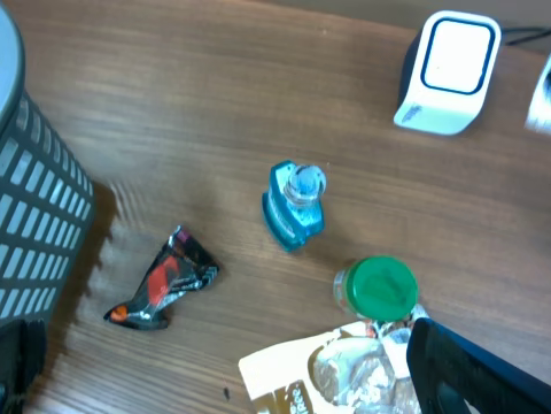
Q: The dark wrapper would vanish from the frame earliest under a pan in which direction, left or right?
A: Right.
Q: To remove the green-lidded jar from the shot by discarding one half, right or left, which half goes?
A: Right.
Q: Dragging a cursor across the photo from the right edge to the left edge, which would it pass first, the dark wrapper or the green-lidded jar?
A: The green-lidded jar.
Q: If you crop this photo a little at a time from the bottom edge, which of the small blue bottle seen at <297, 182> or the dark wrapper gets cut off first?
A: The dark wrapper.
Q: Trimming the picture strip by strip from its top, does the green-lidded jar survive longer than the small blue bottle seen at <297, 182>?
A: Yes.
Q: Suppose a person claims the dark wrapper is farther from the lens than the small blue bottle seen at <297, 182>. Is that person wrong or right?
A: Right.
